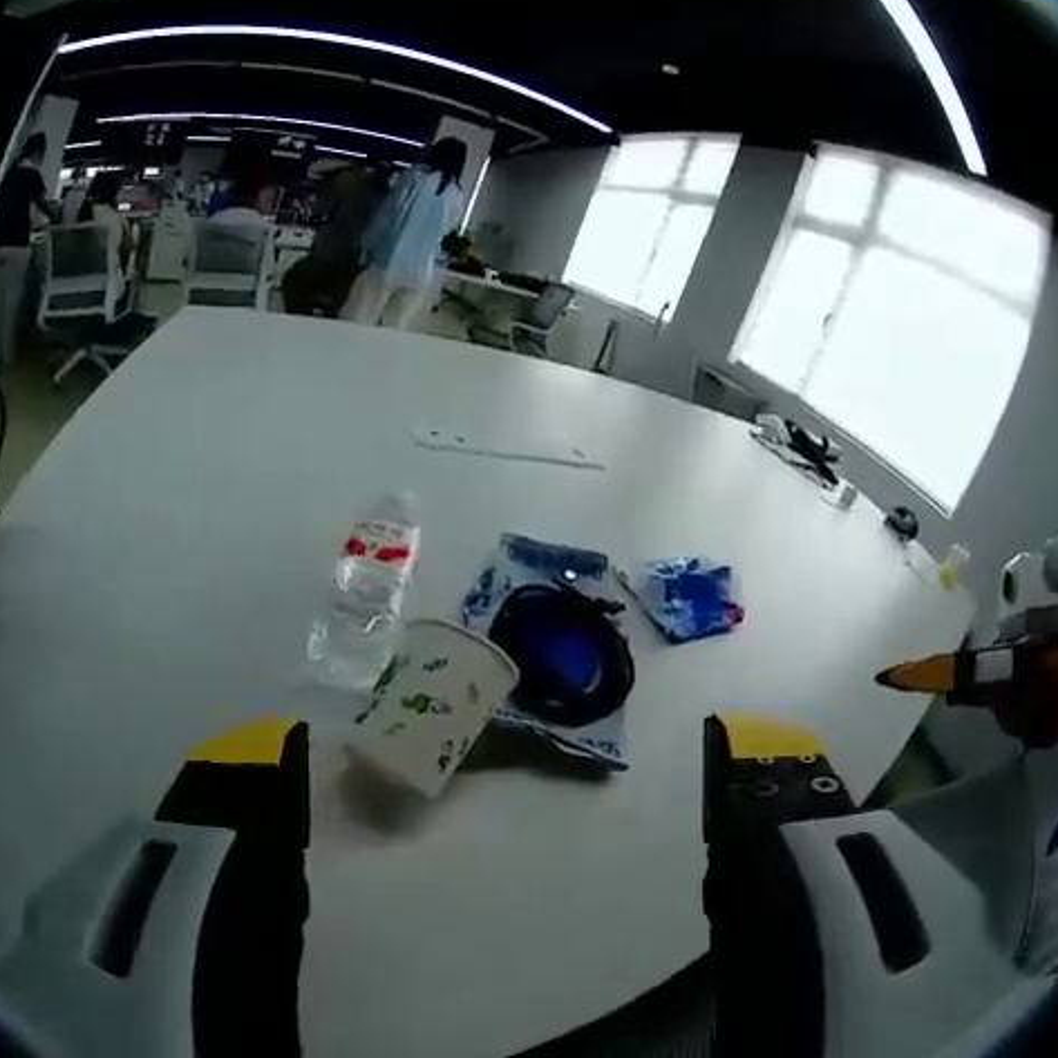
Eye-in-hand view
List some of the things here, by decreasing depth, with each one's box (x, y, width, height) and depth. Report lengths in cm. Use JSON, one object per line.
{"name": "office chair", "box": [467, 282, 108, 76], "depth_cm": 329.3}
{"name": "office chair", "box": [186, 219, 91, 92], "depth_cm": 192.3}
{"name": "white plastic strip", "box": [409, 425, 197, 45], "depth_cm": 65.5}
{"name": "blue plastic packet", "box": [617, 557, 128, 87], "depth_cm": 45.2}
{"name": "coiled black cable", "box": [488, 584, 147, 143], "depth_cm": 33.5}
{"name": "clear plastic bottle", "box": [306, 492, 115, 199], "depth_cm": 25.8}
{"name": "white paper cup", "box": [349, 620, 170, 179], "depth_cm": 21.2}

